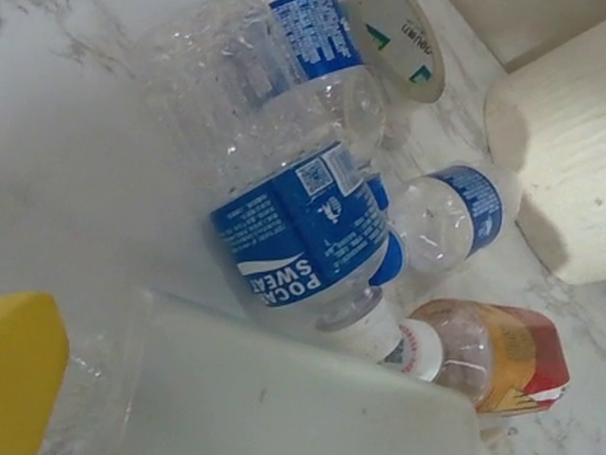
Considering the pale translucent bottle at column 295, row 425 and the tape roll, the object closer to the gripper's fingertips is the pale translucent bottle.
camera-frame move from the red-label bottle at column 510, row 349 to the tape roll at column 393, row 24: 2 inches to the left, 7 inches up and 4 inches forward
